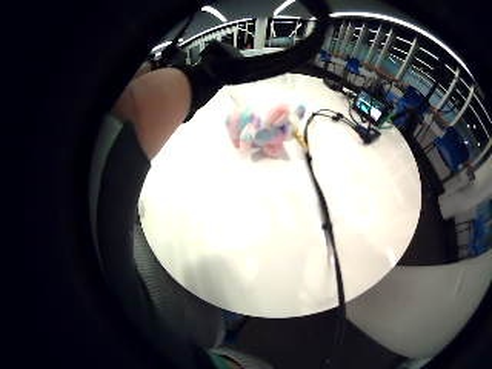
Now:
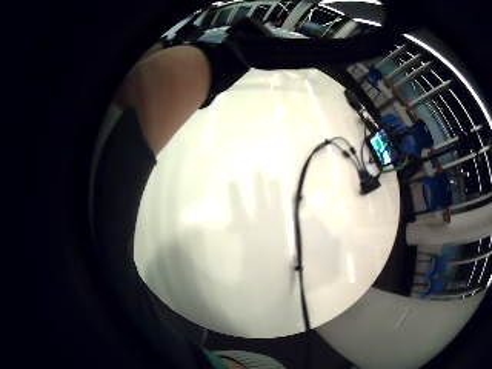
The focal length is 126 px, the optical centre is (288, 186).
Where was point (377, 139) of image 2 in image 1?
[361, 101]
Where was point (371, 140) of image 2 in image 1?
[356, 105]
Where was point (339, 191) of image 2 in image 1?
[337, 144]
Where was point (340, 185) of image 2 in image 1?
[337, 140]
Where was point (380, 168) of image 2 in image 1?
[375, 124]
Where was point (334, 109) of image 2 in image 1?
[315, 94]
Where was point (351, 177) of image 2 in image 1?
[346, 134]
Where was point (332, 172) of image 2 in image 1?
[326, 133]
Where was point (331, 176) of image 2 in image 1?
[325, 135]
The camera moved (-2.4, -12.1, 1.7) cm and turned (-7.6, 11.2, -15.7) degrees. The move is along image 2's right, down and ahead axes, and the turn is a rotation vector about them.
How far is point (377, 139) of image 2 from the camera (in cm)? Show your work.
Match in image 1: (361, 101)
Lens distortion: too large to triangulate
Depth by eye ≈ 34.5 cm
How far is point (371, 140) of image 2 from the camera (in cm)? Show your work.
Match in image 1: (356, 105)
Lens distortion: too large to triangulate
Depth by eye ≈ 36.0 cm
